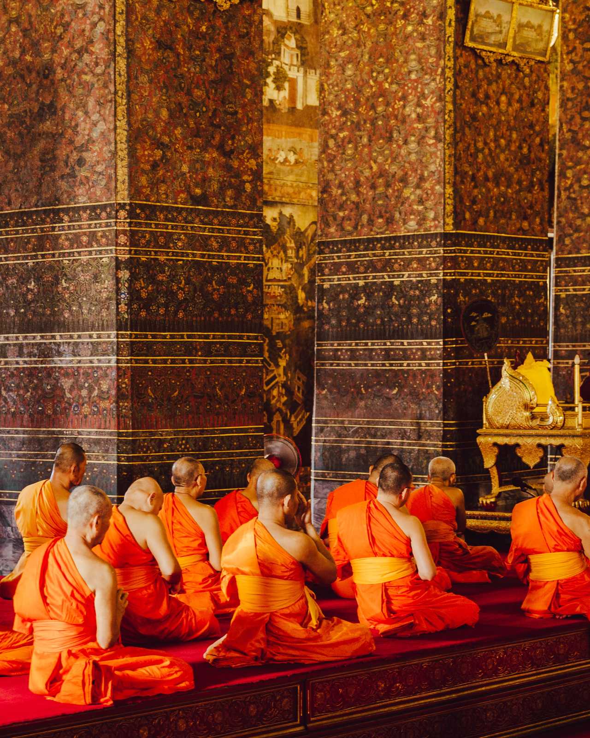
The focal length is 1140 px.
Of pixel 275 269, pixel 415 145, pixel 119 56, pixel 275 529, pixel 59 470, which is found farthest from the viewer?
pixel 275 269

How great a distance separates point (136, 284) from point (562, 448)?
14.2ft

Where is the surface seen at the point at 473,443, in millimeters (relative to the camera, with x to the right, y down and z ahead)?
(1643, 687, 10531)

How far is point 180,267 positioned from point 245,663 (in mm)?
4037

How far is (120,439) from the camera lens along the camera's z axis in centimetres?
883

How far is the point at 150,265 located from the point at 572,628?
4213 millimetres

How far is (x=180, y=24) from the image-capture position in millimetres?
9156

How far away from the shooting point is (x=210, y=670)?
591 centimetres

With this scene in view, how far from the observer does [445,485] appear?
8945mm

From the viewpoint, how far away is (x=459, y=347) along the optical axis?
10.5 m

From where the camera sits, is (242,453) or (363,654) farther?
(242,453)

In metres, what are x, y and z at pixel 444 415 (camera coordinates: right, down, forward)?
(1.35, 0.42, 10.34)

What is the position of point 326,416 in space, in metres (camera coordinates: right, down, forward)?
(0.30, 0.47, 11.19)

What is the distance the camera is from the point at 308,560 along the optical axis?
595 centimetres

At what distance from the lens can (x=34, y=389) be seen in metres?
9.38

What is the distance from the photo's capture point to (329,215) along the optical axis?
1127 cm

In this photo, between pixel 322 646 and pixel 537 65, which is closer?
pixel 322 646

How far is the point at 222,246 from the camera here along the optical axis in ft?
31.1

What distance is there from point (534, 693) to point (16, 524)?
12.5 ft

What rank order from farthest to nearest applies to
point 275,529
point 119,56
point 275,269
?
point 275,269
point 119,56
point 275,529

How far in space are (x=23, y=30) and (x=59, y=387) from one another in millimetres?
2958

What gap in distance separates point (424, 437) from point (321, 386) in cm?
130

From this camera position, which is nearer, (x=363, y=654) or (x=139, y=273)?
(x=363, y=654)
